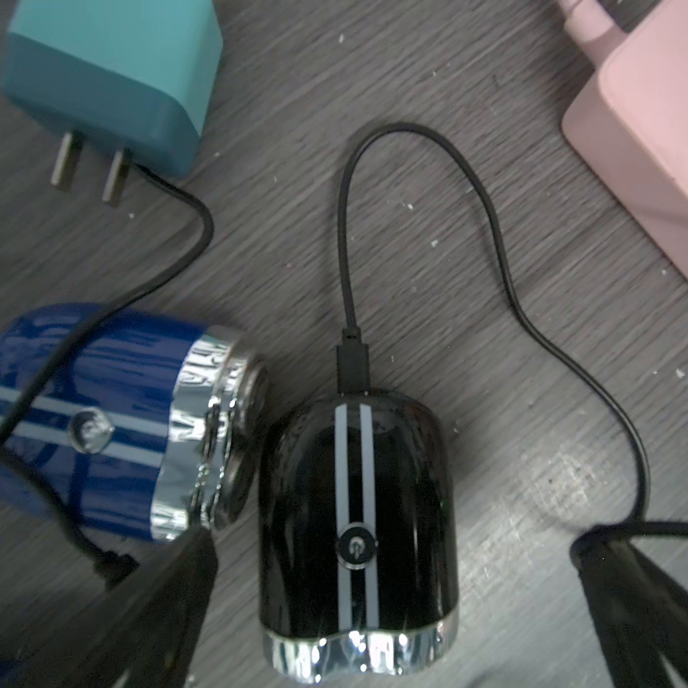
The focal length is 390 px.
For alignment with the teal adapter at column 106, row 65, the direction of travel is left.
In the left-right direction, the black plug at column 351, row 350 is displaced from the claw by 1.1 cm to the left.
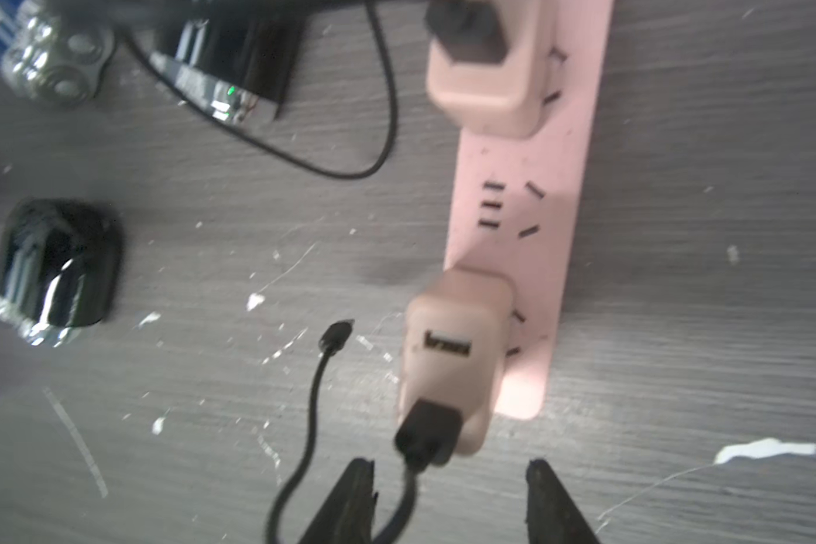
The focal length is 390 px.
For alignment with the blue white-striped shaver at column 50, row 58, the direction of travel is left.
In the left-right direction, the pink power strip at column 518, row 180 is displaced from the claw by 1.8 cm to the right.
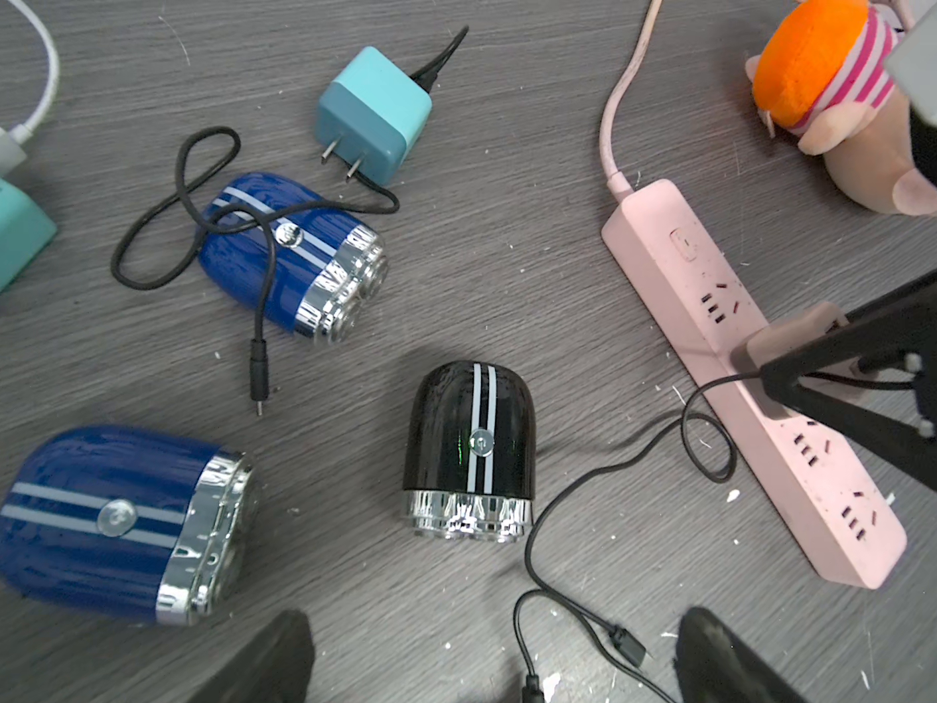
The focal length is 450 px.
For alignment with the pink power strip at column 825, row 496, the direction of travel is right.
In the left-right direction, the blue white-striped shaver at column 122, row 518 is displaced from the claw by 11.4 cm to the left.
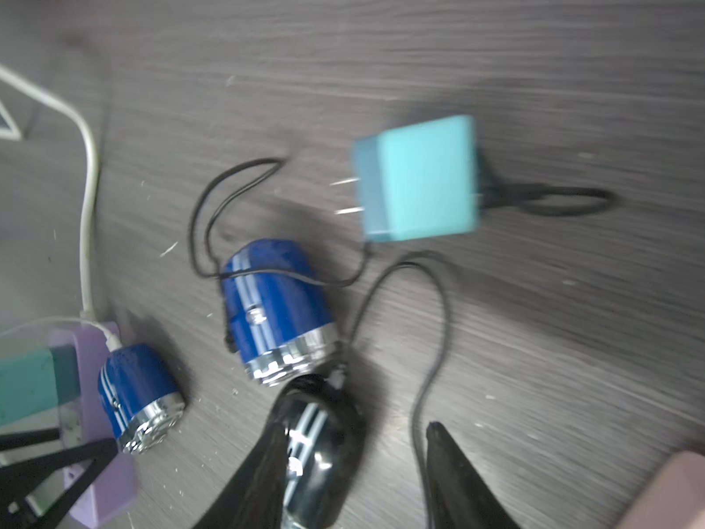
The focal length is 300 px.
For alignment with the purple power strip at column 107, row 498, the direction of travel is left.
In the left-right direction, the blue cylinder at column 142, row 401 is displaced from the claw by 16.2 cm to the left.
